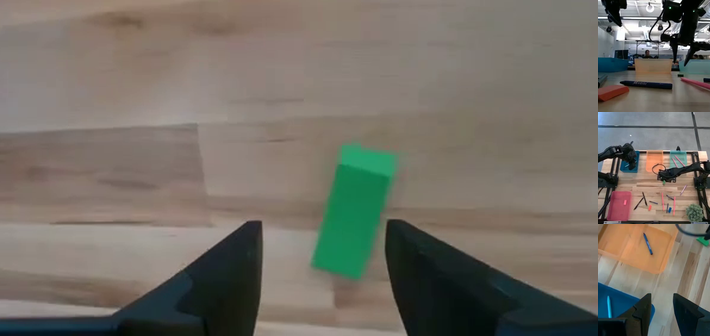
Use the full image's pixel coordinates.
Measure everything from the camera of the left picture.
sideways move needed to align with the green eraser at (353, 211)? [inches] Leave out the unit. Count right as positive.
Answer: 0.4
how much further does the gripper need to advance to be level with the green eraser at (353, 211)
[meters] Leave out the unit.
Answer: 0.030
